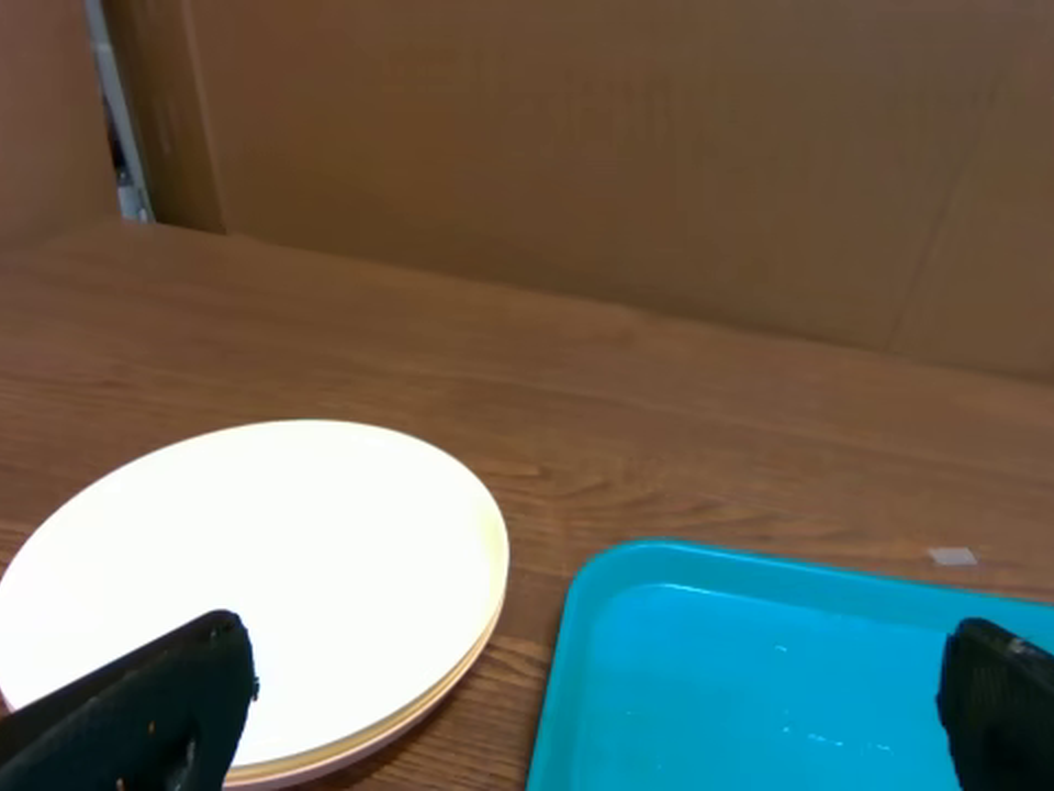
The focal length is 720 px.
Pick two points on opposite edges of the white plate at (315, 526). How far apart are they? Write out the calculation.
Real span ~ 17.2 cm
Opposite edges: (54, 516), (467, 665)
Span in the image = sqrt((467 - 54)**2 + (665 - 516)**2) = 439 px
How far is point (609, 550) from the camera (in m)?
0.33
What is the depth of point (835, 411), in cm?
50.8
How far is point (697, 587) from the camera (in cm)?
33.5
